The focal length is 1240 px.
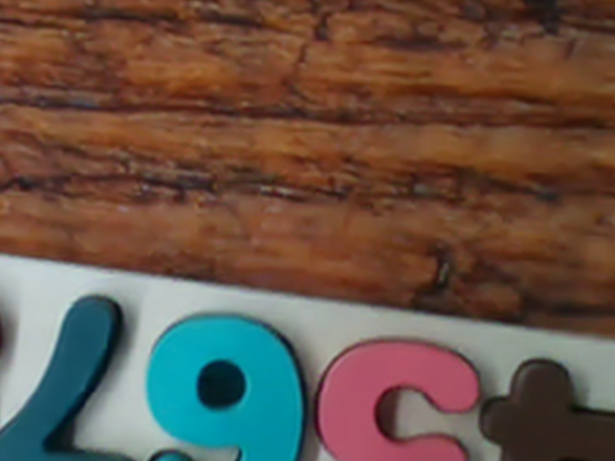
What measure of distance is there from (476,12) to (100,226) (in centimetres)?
10.1

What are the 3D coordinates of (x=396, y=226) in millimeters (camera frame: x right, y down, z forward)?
(21, -1, 294)

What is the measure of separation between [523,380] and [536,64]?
0.07 meters

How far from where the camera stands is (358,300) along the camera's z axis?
294mm

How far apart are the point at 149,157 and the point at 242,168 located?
22mm

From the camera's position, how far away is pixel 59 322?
28.6cm

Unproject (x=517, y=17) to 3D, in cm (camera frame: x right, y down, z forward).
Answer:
(4.8, -4.9, 29.3)

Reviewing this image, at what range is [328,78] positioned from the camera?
294mm

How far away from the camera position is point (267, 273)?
0.965ft

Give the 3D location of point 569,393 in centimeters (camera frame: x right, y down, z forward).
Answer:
(5.8, 3.7, 28.2)

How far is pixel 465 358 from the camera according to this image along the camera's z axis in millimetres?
283

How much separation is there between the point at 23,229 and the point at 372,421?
0.10m

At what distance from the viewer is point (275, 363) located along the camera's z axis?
0.915 feet

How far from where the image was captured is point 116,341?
0.932ft

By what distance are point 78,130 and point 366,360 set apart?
8.8 centimetres

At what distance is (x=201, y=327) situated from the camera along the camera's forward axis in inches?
10.99

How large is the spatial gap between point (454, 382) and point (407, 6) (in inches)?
3.46

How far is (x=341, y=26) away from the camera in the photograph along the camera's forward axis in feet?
0.96
